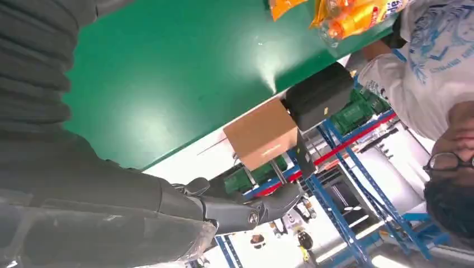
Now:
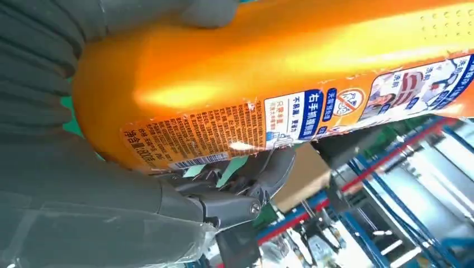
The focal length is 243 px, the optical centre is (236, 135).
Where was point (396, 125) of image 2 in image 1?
[373, 103]
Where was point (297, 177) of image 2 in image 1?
[264, 132]
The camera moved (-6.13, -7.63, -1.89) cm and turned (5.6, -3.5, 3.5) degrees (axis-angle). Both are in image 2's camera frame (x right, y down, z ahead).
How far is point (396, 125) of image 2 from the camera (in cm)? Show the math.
Match in image 1: (373, 103)
Lens distortion: small
With the camera's turn undone = (373, 103) rotated by (-5.6, 3.5, -3.5) degrees = (390, 117)
Disparity in y = 117 − 125 = -8 px, too small to triangulate
Depth by eye ≈ 260.5 cm
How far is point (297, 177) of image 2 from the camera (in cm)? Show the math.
Match in image 1: (264, 132)
Lens distortion: small
With the camera's turn undone = (264, 132) rotated by (-5.6, 3.5, -3.5) degrees = (280, 154)
Disparity in y = 154 − 177 = -23 px
Pixels from centre = 154 − 135 = 19 px
Depth = (focal length × move down − pixels from centre × move ahead) ÷ disparity = (243 × (-7.63) − 19 × (-1.89)) ÷ (-23) = (-1854.09 − (-35.91)) ÷ (-23) = -1818.18 ÷ (-23) = 79.1 cm
